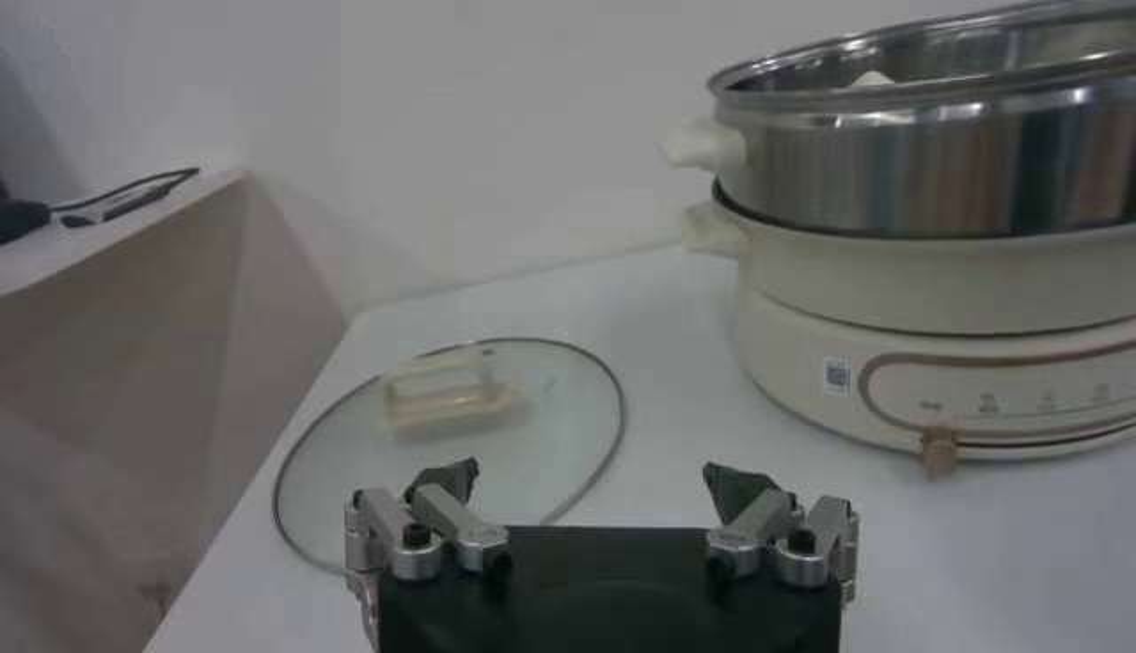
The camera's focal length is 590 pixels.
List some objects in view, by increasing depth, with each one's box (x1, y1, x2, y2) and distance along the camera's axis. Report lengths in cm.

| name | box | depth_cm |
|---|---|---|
| white electric cooker | [664, 2, 1136, 474] | 27.5 |
| glass pot lid | [273, 337, 625, 573] | 47.0 |
| black plastic object | [51, 167, 201, 213] | 60.3 |

